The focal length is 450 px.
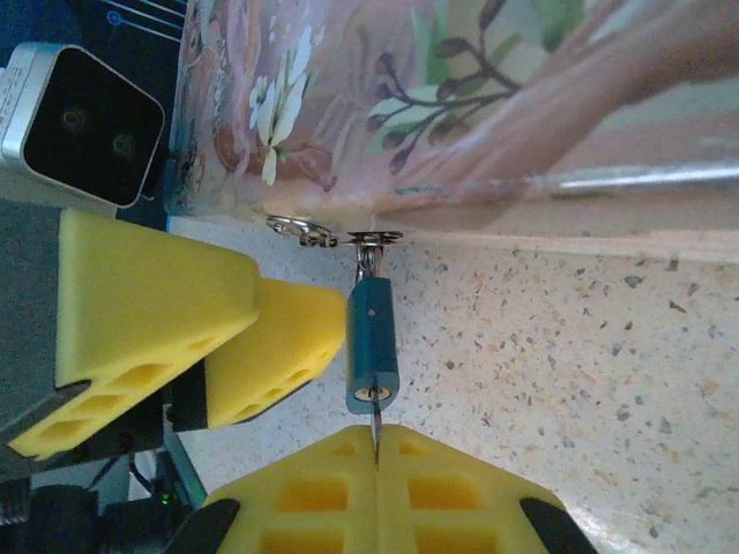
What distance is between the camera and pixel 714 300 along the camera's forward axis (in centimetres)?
10.1

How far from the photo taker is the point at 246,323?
96 millimetres

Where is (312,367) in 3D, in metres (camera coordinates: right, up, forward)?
(-0.019, -0.028, 0.150)

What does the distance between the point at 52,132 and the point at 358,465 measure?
140 mm

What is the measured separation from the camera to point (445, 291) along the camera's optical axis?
0.565 feet

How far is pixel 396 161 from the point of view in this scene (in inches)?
2.76

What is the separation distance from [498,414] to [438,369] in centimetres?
3.1

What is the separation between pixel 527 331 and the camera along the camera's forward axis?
14.1cm

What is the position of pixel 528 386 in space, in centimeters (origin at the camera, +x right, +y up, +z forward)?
(4.9, -3.2, 13.9)

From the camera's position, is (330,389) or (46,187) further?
(330,389)

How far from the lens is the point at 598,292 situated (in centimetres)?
12.4

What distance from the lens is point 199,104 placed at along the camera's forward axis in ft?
0.502

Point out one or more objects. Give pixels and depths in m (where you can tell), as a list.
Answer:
- key (375,425)
- padlock (372,346): 0.093 m
- small metal ring (298,230)

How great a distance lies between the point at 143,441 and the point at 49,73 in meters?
0.119

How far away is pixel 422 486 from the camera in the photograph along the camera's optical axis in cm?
7.2

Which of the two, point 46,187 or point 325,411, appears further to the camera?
point 325,411

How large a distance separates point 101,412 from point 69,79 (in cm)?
10.8

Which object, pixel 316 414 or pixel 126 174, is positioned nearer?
pixel 126 174
